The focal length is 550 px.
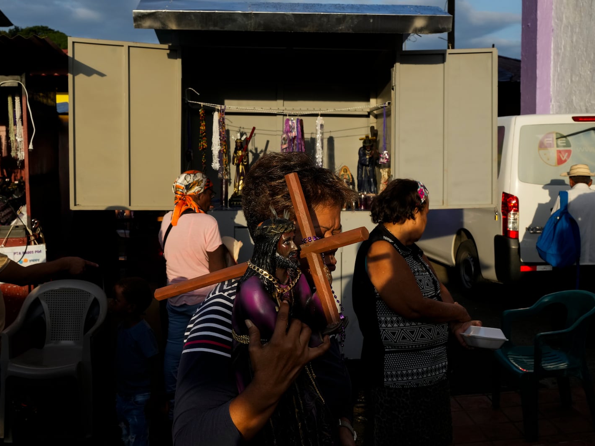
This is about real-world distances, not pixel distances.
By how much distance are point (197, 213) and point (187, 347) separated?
2.91 metres

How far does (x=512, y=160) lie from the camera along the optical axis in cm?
658

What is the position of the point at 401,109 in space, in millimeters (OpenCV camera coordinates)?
(1031, -1131, 5500)

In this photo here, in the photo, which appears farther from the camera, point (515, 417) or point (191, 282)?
point (515, 417)

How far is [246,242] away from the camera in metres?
5.49

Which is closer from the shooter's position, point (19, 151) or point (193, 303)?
point (193, 303)

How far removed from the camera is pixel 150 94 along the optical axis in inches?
204

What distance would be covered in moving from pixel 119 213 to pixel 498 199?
772 cm

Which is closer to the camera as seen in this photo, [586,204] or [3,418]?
[3,418]

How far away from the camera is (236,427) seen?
46.0 inches

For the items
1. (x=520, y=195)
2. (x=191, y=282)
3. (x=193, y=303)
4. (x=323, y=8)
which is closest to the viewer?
(x=191, y=282)

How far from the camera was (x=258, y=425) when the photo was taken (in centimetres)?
118

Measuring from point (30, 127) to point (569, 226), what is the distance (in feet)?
18.4

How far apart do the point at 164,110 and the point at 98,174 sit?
86 centimetres

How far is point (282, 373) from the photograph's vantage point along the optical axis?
114 cm

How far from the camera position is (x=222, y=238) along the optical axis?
4572mm

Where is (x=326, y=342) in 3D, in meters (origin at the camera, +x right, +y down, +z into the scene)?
(0.06, 0.26, 1.20)

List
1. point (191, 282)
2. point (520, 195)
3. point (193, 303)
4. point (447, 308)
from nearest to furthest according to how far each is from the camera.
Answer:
point (191, 282), point (447, 308), point (193, 303), point (520, 195)

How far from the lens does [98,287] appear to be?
15.2ft

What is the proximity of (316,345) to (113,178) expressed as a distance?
4383 mm

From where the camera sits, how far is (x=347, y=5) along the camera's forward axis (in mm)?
5236

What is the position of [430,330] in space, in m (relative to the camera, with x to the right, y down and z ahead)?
(0.64, 0.52, 2.66)

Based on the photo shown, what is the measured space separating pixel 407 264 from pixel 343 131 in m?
4.93
